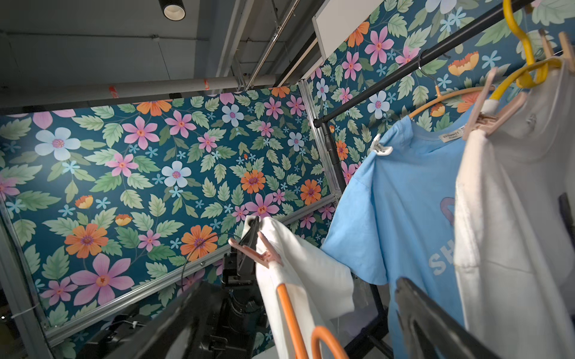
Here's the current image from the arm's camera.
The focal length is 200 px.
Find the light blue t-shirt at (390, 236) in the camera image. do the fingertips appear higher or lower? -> lower
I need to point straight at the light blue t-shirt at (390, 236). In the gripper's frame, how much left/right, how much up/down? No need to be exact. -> right by 15 cm, down by 15 cm
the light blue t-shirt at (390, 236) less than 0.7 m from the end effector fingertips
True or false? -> true
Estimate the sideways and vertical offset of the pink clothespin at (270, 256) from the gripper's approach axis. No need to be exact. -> left by 3 cm, down by 11 cm
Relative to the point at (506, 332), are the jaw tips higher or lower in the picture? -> higher
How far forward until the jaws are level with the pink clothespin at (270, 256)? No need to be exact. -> 12 cm
